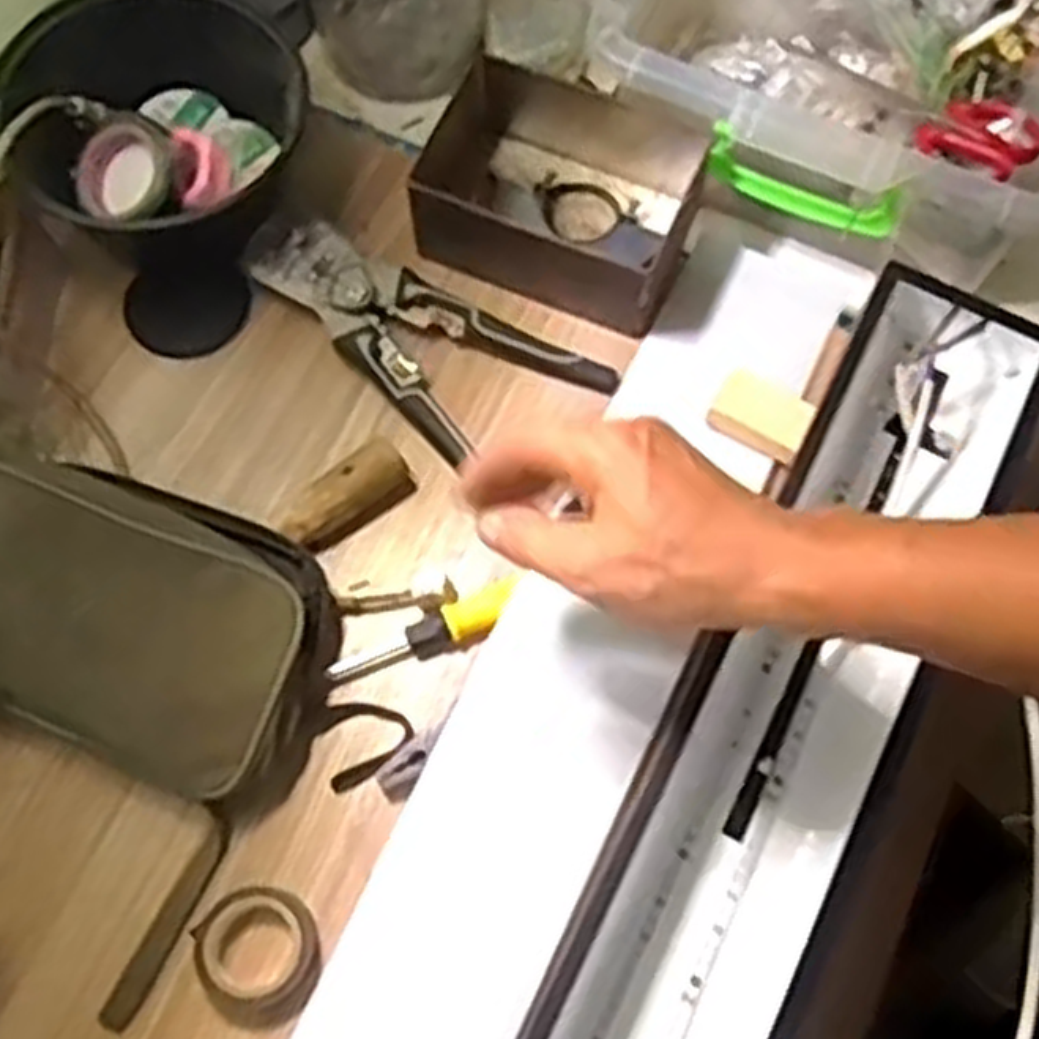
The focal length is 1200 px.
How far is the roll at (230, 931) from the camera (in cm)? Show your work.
Edge pixels: (257, 885), (257, 1025)
Physical span: about 6.7 cm
Apparent span = 1025 - 885 = 140 px
Depth = focal length * physical span / apparent span = 1200 * 6.7 / 140 = 57.4 cm
